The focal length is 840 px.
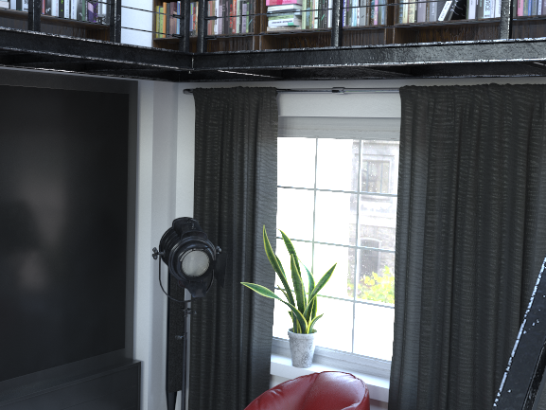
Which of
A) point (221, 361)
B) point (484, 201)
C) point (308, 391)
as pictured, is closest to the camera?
point (484, 201)

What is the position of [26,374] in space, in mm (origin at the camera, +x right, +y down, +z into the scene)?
(-1517, 1044, 5120)

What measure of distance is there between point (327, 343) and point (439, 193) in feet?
4.43

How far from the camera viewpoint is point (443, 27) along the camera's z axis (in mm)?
4655

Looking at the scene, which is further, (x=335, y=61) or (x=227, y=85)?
(x=227, y=85)

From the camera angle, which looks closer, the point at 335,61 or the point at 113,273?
the point at 335,61

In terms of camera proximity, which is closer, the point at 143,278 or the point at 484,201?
the point at 484,201

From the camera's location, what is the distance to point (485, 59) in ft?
12.0

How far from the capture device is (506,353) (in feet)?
14.8

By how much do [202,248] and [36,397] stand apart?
4.78ft

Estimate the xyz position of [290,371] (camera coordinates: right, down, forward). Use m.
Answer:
(0.11, 1.07, 5.41)

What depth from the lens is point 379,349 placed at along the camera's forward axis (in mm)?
5250

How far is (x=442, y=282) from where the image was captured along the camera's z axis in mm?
4750

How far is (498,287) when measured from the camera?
14.9 feet

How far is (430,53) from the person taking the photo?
381 centimetres

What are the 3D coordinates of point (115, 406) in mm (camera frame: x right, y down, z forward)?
(-1069, 1371, 5681)

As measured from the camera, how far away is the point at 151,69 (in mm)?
4759

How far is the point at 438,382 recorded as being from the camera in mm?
4789

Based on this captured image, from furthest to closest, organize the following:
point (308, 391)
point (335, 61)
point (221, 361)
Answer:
point (221, 361)
point (308, 391)
point (335, 61)

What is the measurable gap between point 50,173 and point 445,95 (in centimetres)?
241

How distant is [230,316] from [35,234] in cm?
141

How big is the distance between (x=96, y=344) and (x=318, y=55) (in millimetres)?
2620

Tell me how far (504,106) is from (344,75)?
102 centimetres
